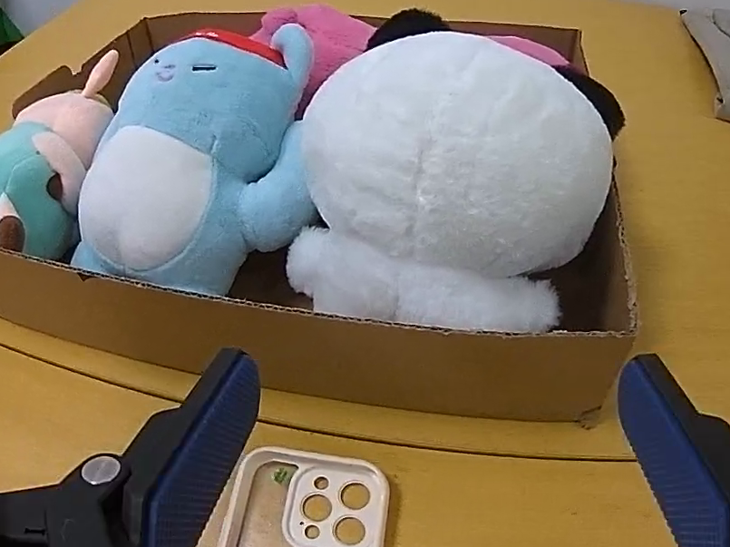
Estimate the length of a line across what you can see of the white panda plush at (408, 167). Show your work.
True size ≈ 15.2 cm
Edges: (302, 147), (603, 206)
Size in the image = √((603 − 302)² + (206 − 147)²) = 307 px
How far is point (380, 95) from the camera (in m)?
0.249
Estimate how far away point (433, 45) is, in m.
0.261
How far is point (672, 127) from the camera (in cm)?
52.6
